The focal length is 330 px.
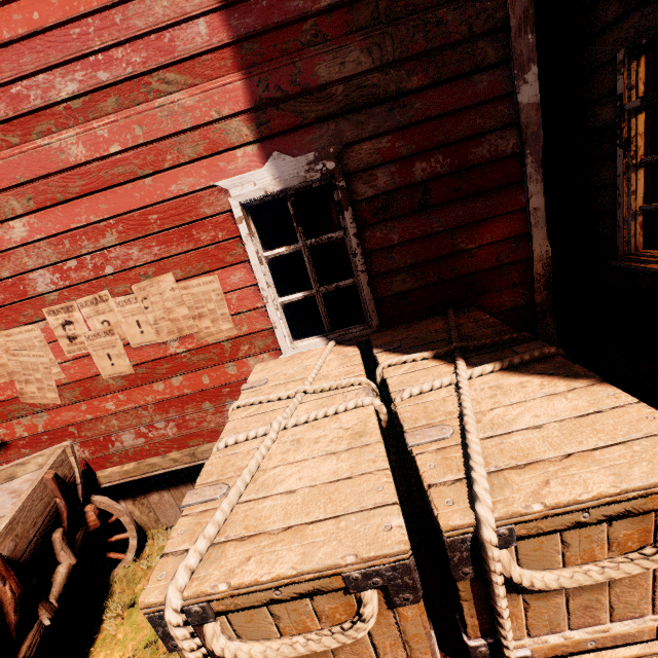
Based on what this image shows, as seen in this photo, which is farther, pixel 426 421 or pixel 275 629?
pixel 426 421

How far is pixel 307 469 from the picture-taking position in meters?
1.55

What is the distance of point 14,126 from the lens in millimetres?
2557

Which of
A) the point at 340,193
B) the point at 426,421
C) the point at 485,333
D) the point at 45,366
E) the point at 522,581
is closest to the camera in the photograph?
the point at 522,581

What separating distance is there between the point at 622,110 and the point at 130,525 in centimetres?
554

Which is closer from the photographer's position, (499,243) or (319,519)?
(319,519)

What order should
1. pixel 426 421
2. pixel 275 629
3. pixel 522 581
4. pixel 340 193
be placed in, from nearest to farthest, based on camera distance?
pixel 522 581, pixel 275 629, pixel 426 421, pixel 340 193

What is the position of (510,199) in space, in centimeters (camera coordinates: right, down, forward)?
(151, -107, 274)

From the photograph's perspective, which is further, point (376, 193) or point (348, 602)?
point (376, 193)

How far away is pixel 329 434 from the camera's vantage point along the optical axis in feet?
5.72

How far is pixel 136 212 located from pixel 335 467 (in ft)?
8.58

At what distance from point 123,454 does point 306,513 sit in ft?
10.1

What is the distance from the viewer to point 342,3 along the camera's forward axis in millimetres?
2326

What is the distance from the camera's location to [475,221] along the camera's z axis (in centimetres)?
279

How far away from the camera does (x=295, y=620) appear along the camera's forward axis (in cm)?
123

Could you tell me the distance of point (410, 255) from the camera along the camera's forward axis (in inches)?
113

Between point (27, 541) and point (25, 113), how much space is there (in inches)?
122

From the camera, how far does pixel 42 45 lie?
2.39m

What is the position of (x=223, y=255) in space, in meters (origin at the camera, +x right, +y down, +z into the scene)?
(-0.92, -0.64, 2.86)

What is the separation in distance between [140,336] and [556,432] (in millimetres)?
3197

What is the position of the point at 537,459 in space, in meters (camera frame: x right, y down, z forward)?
(0.79, 0.50, 1.25)

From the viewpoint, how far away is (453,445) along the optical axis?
1.44 meters

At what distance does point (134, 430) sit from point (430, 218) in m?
3.54
